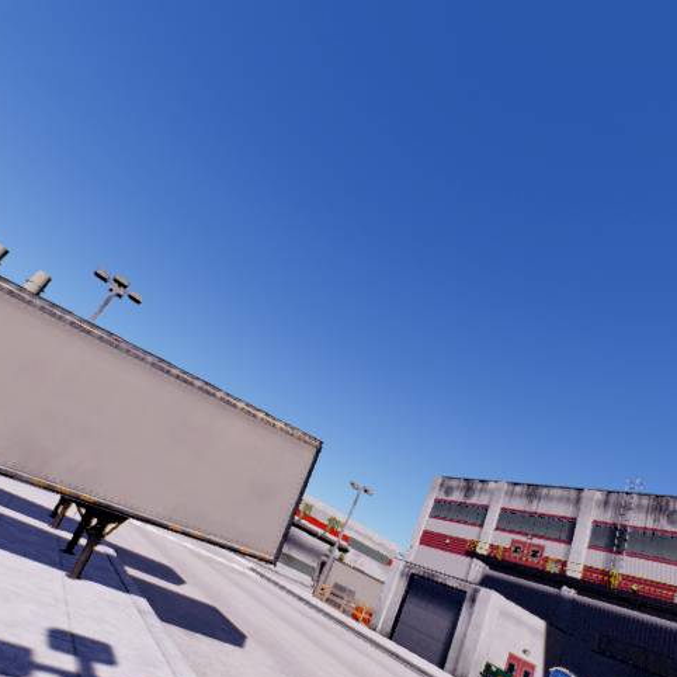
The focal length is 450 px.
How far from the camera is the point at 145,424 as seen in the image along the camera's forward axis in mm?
8573

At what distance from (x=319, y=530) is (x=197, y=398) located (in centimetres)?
6240

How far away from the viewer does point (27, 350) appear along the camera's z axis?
7.90 m

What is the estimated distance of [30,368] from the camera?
7861 mm

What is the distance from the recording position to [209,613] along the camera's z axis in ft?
37.7

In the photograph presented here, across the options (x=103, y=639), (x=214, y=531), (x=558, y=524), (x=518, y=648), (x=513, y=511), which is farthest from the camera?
(x=513, y=511)

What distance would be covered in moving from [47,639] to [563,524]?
3501cm

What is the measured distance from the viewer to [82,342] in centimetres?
835

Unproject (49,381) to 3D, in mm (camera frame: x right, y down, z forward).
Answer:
(-4897, 810, 7960)

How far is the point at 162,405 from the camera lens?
880 centimetres

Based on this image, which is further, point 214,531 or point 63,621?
point 214,531

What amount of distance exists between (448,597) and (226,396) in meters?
24.1

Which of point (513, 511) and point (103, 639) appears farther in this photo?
point (513, 511)

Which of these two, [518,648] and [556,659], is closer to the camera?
[518,648]

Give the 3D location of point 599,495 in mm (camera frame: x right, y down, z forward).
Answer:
(19025, 11592, 30602)

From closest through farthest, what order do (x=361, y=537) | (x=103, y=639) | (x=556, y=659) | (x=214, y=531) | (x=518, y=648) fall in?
1. (x=103, y=639)
2. (x=214, y=531)
3. (x=518, y=648)
4. (x=556, y=659)
5. (x=361, y=537)

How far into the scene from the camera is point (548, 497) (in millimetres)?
33548

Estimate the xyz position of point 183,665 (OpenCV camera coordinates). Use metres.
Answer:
(-2.05, 4.36, 5.67)

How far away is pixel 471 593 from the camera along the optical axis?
24753 millimetres

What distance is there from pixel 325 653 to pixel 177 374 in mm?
10481

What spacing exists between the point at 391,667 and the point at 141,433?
15.5m

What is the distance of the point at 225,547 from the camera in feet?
28.9

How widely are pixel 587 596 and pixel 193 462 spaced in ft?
98.0
